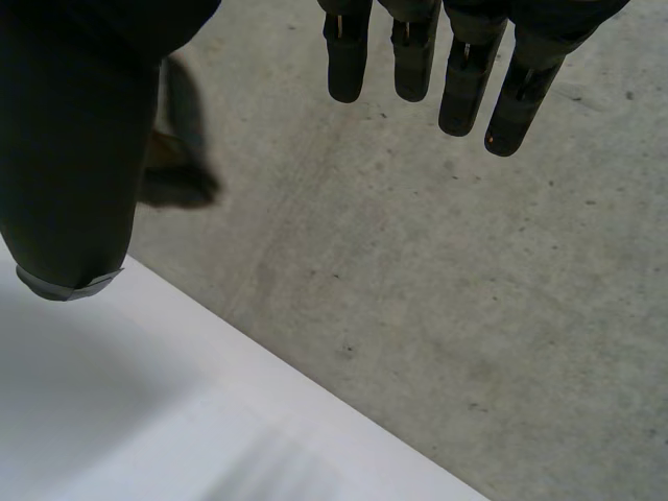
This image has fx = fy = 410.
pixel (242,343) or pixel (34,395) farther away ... pixel (242,343)
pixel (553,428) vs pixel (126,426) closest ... pixel (126,426)
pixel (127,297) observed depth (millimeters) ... 606
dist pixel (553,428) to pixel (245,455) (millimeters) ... 439
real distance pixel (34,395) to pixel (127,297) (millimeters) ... 257
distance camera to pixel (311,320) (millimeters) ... 672
